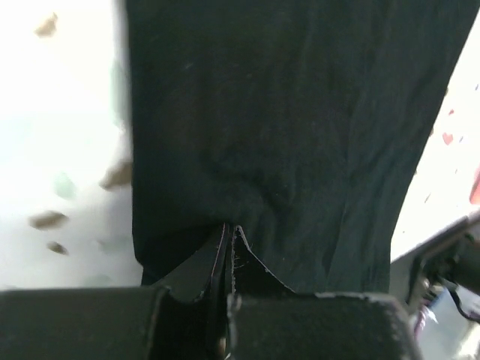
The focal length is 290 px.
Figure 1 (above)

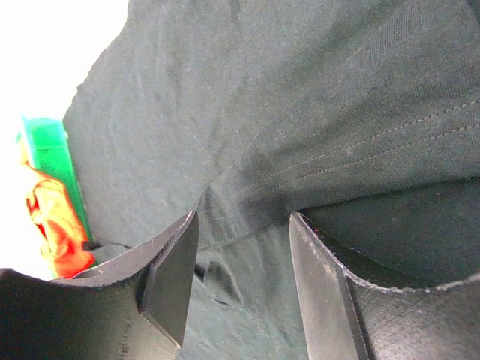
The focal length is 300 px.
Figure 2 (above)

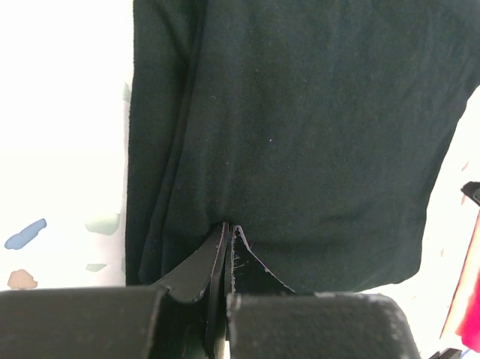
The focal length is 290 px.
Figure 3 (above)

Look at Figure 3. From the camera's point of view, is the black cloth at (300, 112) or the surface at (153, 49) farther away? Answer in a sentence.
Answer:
I think the black cloth at (300, 112).
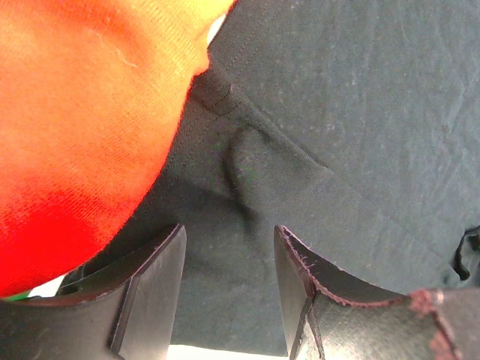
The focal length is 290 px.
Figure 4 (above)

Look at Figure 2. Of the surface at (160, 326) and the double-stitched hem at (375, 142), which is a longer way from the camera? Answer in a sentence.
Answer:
The double-stitched hem at (375, 142), it's more distant.
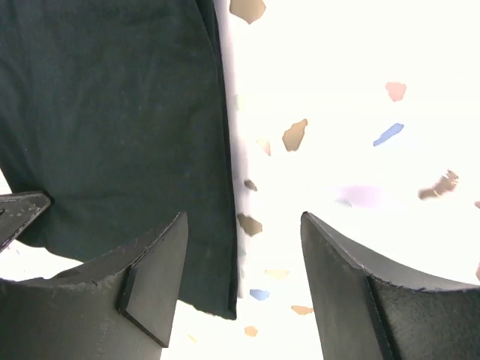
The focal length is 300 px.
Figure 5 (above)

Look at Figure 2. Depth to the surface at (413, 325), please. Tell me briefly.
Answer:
Approximately 4.5 cm.
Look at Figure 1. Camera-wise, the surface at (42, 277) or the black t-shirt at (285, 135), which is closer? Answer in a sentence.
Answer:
The closer one is the surface at (42, 277).
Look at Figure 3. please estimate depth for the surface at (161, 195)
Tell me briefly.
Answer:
About 13.2 cm.
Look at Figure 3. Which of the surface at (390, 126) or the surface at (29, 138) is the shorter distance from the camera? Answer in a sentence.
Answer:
That would be the surface at (29, 138).
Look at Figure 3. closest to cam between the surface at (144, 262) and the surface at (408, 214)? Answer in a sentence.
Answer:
That's the surface at (144, 262).
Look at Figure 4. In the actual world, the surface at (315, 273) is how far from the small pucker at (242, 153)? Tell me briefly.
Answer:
Roughly 8.6 cm.
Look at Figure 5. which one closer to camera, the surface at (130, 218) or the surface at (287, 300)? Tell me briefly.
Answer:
The surface at (287, 300), by the look of it.
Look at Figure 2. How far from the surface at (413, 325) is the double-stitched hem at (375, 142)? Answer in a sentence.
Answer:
It's about 8.0 cm.
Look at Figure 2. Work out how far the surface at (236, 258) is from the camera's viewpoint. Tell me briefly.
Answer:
20.1 cm from the camera.
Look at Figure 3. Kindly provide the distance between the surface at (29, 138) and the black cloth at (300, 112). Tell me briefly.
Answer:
Roughly 12.5 cm in a straight line.
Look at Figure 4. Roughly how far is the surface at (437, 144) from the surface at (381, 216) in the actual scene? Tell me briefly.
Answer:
Just about 8.7 cm.
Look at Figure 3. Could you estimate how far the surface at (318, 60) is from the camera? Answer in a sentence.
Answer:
Its depth is about 15.9 cm.
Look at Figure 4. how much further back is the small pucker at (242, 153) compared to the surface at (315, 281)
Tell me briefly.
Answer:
Looks like 7.9 cm.
